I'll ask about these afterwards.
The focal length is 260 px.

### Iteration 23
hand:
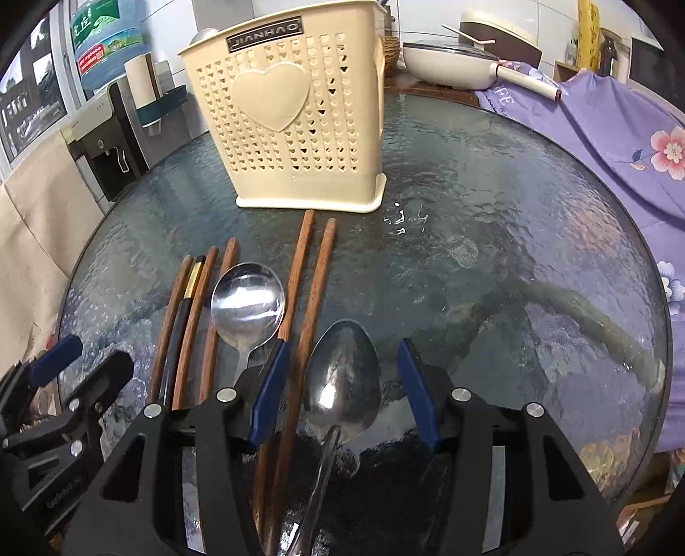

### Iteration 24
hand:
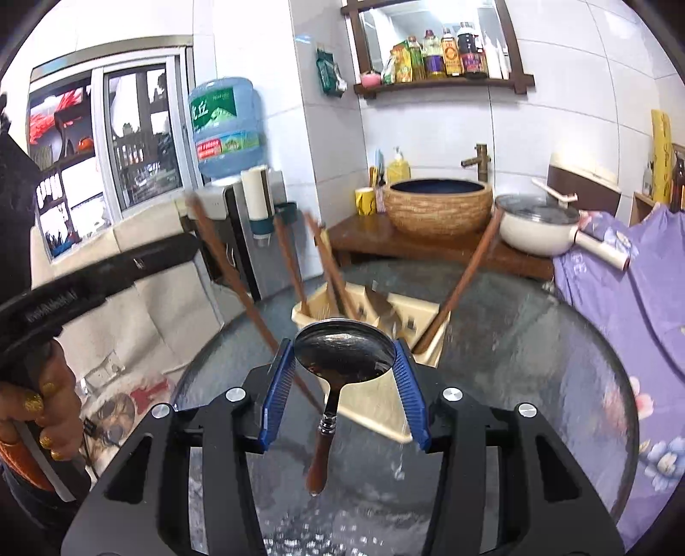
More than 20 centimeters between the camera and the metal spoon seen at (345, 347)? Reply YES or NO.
NO
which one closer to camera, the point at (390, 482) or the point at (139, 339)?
the point at (390, 482)
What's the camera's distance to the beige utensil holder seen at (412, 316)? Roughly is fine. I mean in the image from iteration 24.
26 centimeters
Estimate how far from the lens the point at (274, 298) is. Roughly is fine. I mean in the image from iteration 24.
60 centimeters
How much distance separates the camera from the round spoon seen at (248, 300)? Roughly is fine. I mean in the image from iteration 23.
13 centimeters
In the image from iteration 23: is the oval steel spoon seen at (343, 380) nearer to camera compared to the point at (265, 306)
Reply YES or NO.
YES
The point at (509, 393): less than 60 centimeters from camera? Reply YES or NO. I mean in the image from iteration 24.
YES
